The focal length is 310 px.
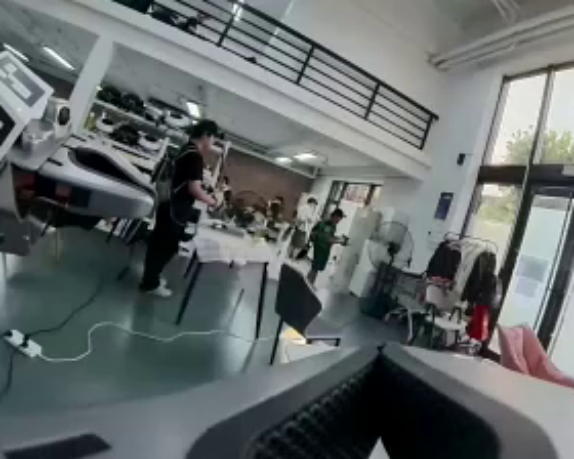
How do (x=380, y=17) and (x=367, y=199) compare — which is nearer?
(x=380, y=17)

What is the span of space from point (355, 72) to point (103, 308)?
4726 millimetres

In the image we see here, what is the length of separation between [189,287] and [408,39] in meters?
5.412

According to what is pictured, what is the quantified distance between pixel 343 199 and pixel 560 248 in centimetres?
480.9

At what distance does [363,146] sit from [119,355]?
166.14 inches

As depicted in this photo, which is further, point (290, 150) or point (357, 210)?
point (290, 150)

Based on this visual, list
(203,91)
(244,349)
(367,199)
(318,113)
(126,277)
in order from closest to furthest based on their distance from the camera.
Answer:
(244,349)
(126,277)
(318,113)
(203,91)
(367,199)

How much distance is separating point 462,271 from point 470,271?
0.139 m

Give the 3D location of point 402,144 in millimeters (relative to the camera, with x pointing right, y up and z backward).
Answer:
(1920, 1454, -4881)

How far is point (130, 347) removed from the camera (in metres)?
2.145

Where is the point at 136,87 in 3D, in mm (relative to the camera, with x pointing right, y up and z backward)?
(-3449, 2983, -6518)

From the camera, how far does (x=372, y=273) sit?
207.23 inches

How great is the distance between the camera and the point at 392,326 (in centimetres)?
419.1

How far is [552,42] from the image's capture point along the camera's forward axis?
2.855 meters

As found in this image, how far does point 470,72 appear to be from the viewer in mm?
4522

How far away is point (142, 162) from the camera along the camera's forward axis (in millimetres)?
4002

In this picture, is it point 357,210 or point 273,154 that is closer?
point 357,210

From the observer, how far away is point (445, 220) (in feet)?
14.333

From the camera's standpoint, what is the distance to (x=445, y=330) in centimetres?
354.6

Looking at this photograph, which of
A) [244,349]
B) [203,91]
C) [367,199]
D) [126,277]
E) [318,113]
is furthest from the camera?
[367,199]

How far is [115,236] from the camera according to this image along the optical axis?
15.380ft

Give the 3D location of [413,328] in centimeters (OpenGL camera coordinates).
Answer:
(156.6, -133.3, -373.7)

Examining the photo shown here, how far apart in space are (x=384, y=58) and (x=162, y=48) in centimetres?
356.2
